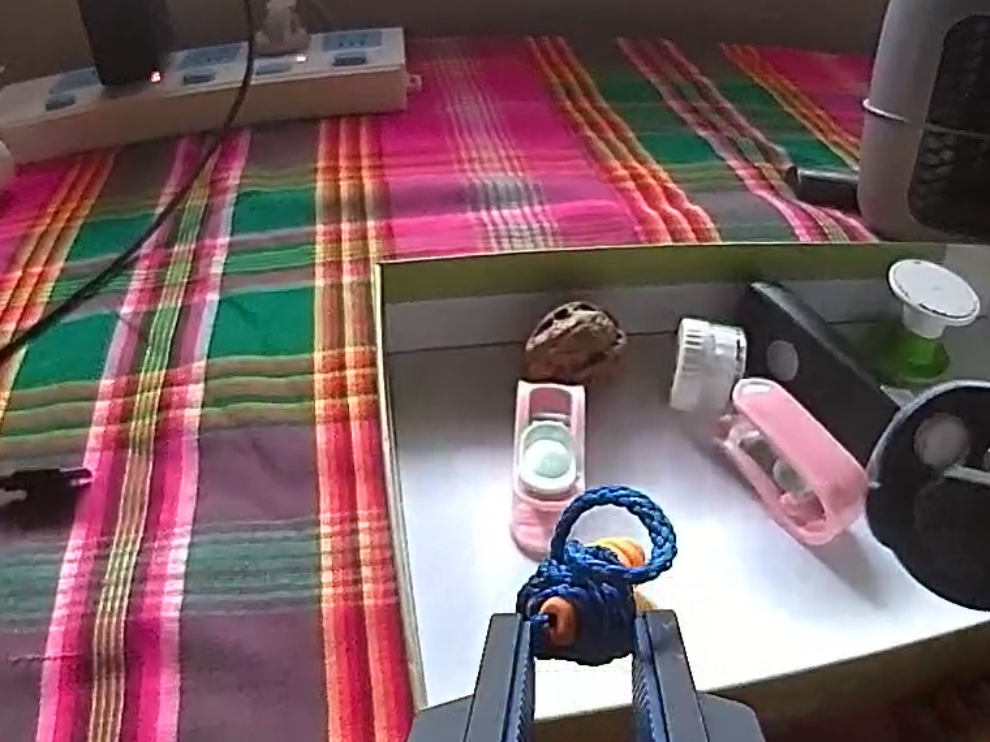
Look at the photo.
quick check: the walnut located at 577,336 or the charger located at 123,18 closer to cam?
The walnut is closer to the camera.
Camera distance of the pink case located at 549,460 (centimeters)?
19.4 cm.
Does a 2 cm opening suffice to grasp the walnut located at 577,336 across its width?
No
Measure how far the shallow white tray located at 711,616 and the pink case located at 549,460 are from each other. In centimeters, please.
That's roughly 5.6 cm.
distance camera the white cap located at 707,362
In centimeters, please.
Somewhere near 22.5 cm.
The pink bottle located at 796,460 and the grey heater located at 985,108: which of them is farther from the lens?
My answer is the grey heater.
